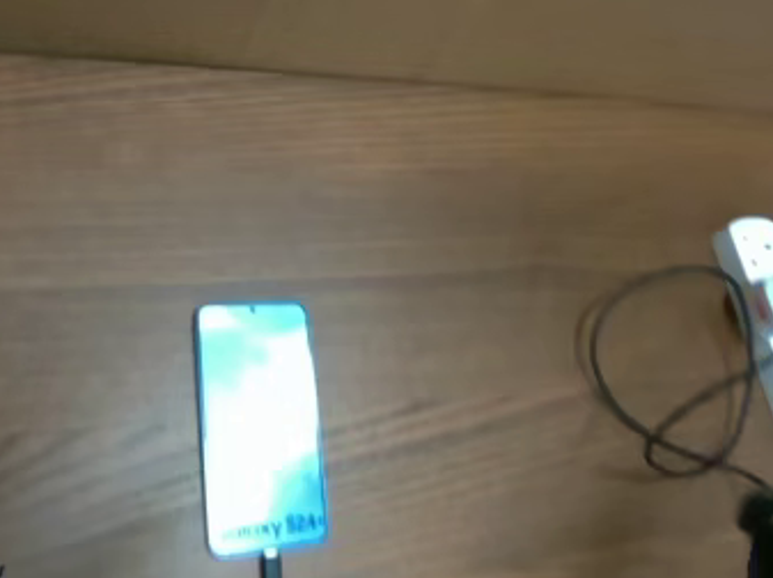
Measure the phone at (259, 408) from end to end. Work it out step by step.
True size ~ 15.7 cm
Edge pixels: (253, 304), (268, 549)
Size in pixels = sqrt((268 - 253)**2 + (549 - 304)**2) = 245 px
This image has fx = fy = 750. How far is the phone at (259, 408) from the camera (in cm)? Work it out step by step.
Distance from the camera = focal length * true size / size in pixels = 750 * 15.7 / 245 = 48.1 cm
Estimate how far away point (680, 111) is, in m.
0.701
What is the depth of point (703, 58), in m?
0.629
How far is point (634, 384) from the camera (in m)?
0.596
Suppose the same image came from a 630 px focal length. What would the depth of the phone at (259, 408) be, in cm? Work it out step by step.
Distance from the camera = focal length * true size / size in pixels = 630 * 15.7 / 245 = 40.4 cm
